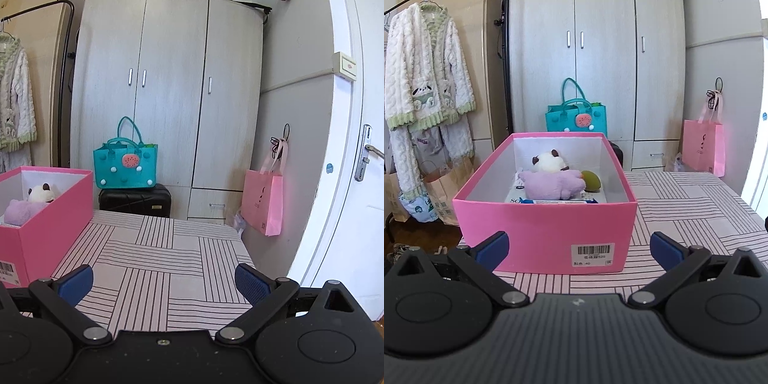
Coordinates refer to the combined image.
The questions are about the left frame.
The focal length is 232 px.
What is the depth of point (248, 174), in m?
1.134
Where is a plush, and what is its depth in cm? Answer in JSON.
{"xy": [27, 207], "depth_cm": 38.3}
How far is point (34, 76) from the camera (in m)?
1.072
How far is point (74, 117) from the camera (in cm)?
111.8
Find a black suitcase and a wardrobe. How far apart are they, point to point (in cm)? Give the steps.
Black suitcase: at (135, 201), depth ≈ 110.2 cm
Wardrobe: at (167, 93), depth ≈ 111.3 cm
Gap across the image ≈ 60.5 cm
Depth gap = 111.3 − 110.2 = 1.1 cm
Total distance = √(gap across the image² + depth gap²) = √(60.5² + 1.1²) = 60.5 cm
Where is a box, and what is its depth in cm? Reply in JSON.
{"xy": [21, 241], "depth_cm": 23.6}
